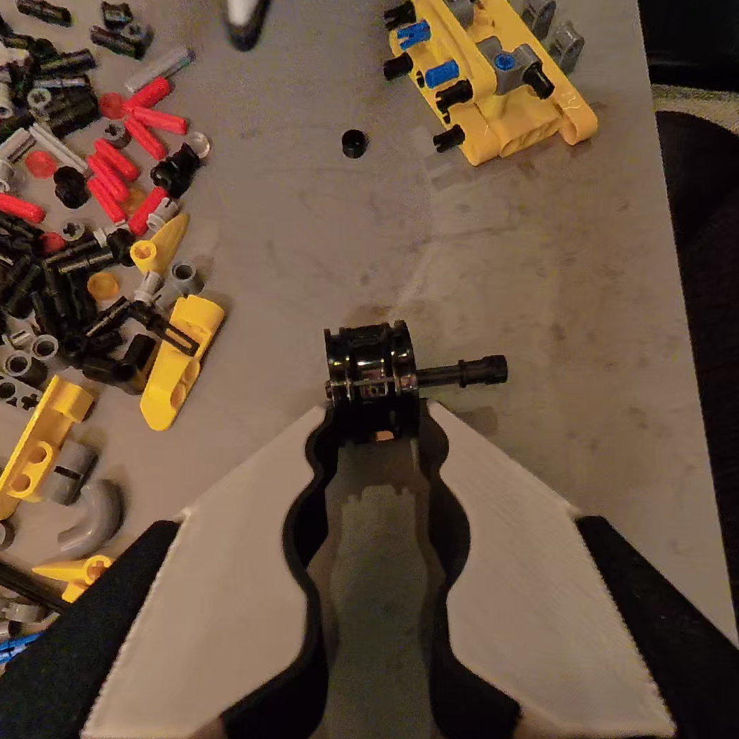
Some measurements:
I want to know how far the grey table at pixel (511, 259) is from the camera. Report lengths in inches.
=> The depth is 7.1 in.
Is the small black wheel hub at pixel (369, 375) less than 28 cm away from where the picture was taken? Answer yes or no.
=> Yes.
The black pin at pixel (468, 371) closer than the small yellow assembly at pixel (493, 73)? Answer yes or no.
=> Yes.
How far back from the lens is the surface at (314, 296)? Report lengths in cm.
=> Looks like 17.4 cm.
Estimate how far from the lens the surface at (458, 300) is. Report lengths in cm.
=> Around 17.4 cm.
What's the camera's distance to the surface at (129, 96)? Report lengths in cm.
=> Approximately 20.2 cm.
